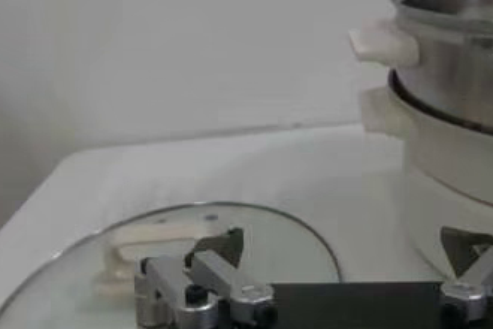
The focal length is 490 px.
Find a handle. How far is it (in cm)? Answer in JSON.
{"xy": [381, 45], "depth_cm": 36.1}
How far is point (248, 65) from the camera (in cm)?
68.3
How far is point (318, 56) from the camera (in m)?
0.686
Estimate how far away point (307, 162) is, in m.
0.616
